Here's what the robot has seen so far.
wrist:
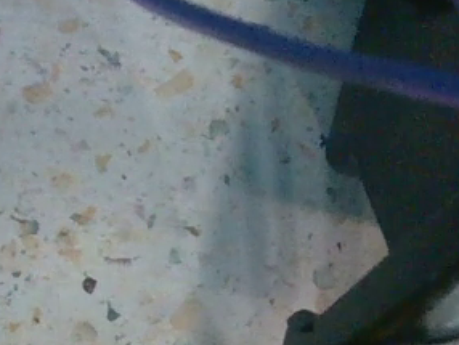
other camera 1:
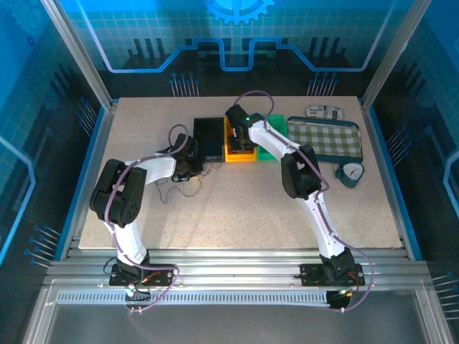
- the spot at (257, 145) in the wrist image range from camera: 9 cm
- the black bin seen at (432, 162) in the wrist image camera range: 7 cm
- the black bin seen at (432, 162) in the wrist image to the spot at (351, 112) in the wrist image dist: 2 cm
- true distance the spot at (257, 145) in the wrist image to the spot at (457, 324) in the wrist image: 4 cm
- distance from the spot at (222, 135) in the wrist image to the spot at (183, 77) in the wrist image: 1 cm
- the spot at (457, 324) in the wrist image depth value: 6 cm
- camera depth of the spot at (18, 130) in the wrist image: 8 cm
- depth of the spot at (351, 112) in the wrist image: 9 cm
